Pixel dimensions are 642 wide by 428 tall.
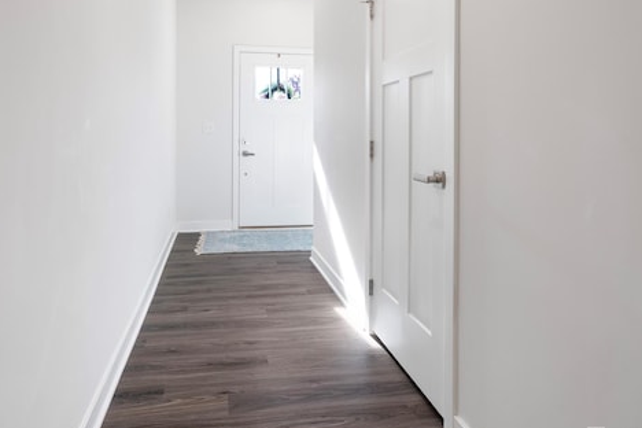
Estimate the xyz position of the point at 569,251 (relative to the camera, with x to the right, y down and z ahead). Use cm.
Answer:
(53, 8, 116)

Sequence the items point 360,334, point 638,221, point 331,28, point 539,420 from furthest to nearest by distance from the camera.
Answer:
point 331,28 → point 360,334 → point 539,420 → point 638,221

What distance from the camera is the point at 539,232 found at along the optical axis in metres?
1.26

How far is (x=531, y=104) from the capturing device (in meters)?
1.28

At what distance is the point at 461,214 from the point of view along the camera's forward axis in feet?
5.39

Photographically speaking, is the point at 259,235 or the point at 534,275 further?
the point at 259,235

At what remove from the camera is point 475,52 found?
153cm

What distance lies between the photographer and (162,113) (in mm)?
4204

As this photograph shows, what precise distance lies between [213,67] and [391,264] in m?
3.97

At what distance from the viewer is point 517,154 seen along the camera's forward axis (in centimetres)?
134

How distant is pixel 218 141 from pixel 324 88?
7.49 feet

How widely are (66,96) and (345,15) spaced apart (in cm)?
207

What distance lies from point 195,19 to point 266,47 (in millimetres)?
810

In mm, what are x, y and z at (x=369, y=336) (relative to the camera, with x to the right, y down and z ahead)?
(241, 616, 2656)

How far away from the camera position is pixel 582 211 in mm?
1123

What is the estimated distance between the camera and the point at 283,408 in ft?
6.31

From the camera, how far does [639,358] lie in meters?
0.99

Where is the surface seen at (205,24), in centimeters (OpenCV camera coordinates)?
(-125, -204, 558)

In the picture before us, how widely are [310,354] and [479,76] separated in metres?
1.46

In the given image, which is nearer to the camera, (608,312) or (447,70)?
(608,312)

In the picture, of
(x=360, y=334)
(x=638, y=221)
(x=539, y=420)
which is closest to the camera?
(x=638, y=221)

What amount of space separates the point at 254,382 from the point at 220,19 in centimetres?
454

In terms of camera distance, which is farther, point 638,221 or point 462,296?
point 462,296
